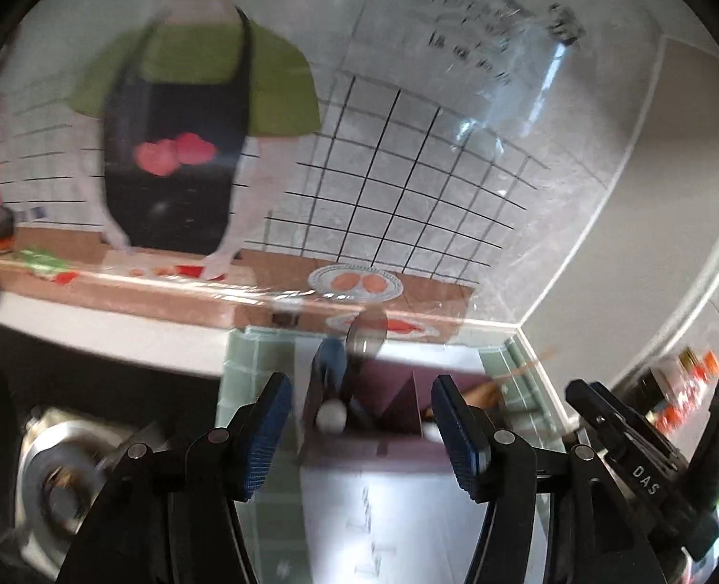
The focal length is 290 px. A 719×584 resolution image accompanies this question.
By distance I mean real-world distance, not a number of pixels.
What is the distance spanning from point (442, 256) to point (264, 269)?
20.9 cm

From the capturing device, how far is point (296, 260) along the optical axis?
314 mm

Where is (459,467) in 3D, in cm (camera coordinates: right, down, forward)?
(3.1, 5.4, 7.5)

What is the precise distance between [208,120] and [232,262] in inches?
6.17

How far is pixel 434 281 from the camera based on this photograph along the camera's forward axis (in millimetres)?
367

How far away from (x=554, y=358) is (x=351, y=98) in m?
0.451

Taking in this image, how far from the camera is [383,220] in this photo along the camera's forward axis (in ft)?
0.984

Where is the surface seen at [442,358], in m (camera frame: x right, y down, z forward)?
(0.126, 0.100, 0.423)

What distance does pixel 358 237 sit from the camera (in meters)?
0.309

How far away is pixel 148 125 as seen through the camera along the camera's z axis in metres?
0.183

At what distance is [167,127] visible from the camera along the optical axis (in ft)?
0.628

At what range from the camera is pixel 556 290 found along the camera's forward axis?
0.401 m

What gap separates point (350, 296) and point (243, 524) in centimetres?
28.2

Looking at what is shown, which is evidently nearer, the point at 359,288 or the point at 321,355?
the point at 321,355

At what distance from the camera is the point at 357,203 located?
0.282 meters

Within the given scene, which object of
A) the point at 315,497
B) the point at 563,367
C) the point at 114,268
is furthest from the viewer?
the point at 563,367

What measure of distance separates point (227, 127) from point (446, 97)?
0.197 m

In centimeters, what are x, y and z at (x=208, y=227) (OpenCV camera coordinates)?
(-15.5, -6.7, 26.8)

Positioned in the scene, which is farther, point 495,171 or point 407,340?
point 407,340

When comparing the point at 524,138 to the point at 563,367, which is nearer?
the point at 524,138

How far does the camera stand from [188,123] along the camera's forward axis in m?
0.195

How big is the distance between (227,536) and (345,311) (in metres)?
0.327

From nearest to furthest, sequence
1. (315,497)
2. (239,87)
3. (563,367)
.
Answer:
1. (239,87)
2. (315,497)
3. (563,367)
